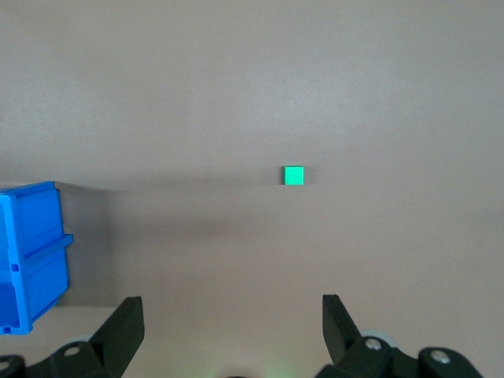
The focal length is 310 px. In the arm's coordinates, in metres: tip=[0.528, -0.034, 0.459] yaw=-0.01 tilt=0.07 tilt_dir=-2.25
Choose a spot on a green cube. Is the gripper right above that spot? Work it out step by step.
Green cube: pixel (293, 172)
Spot straight below the gripper: (255, 181)
Gap right in the picture ≈ 0.073 m
Gap up in the picture ≈ 0.022 m
Picture right, in the arm's axes = (cos(yaw), sin(yaw)) = (cos(-0.01), sin(-0.01)) = (1.000, -0.010)
Picture up, in the arm's axes = (-sin(yaw), cos(yaw)) = (0.010, 1.000)
Move = gap right · picture right + gap up · picture up = 0.073 · (1.000, -0.010) + 0.022 · (0.010, 1.000) = (0.073, 0.021) m
Target = tip + move = (0.528, -0.034) + (0.073, 0.021) = (0.601, -0.013) m
Length of the move = √(0.073² + 0.021²) = 0.076 m
Lined up (within 0.02 m)? 0.076 ≥ 0.02, so no
